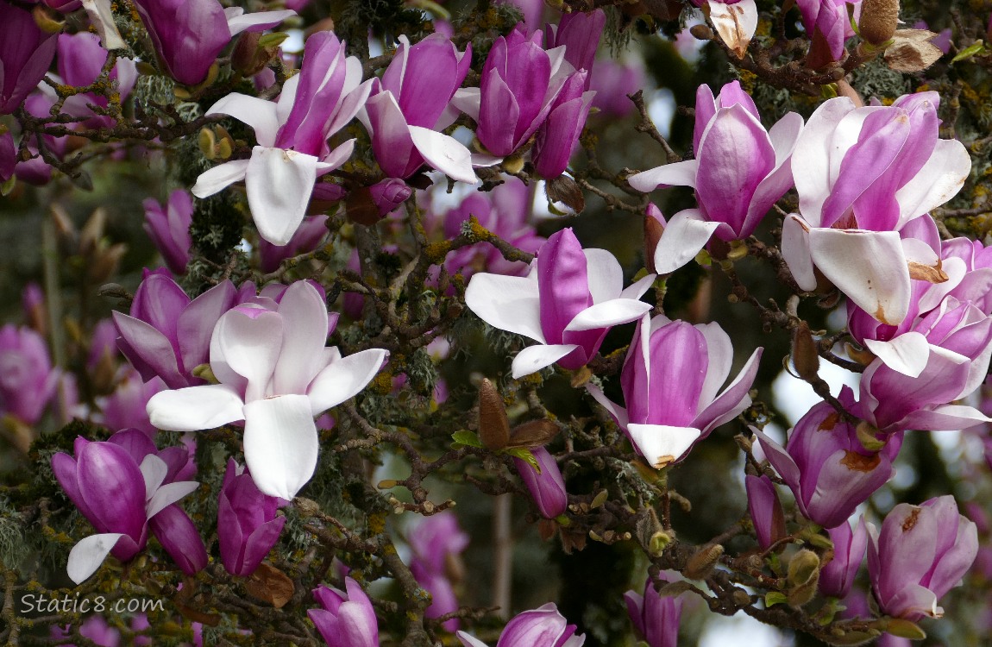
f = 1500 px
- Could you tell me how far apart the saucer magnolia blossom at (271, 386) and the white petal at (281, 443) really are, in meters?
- Close to 0.056 meters.
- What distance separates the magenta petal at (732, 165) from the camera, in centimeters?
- 85.0 centimeters from the camera.
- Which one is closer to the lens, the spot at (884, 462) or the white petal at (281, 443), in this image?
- The white petal at (281, 443) sits closer.
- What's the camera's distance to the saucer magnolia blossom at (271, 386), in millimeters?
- 833 millimeters.
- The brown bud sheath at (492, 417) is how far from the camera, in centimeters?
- Around 90.2 centimeters.
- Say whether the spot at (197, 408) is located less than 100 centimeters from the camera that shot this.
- Yes.
